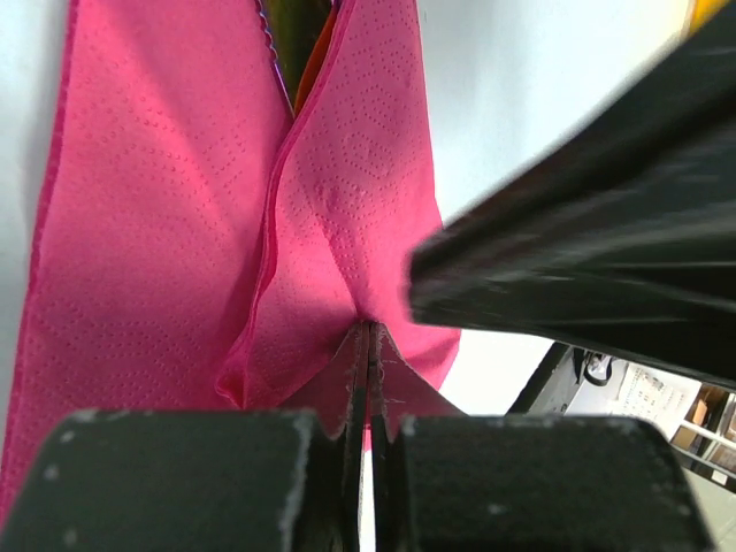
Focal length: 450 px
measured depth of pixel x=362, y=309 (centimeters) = 14
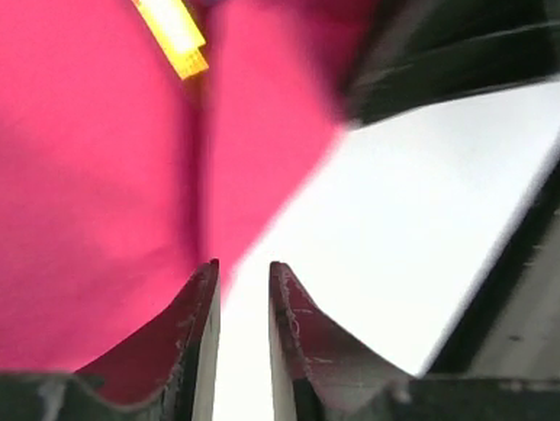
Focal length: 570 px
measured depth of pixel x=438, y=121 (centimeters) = 28
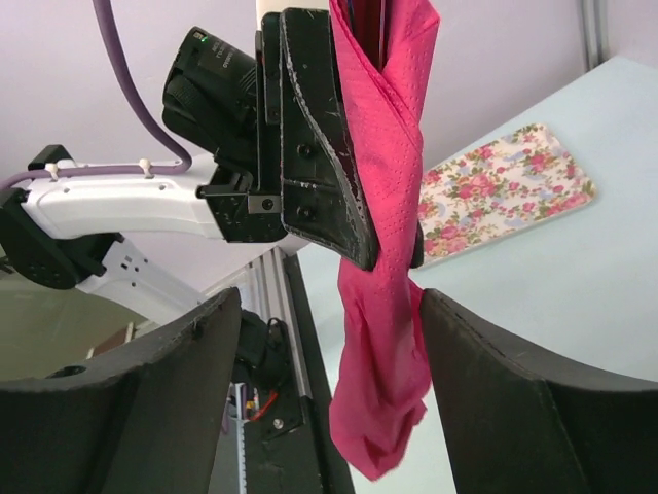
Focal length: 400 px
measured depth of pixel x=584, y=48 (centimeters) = 75
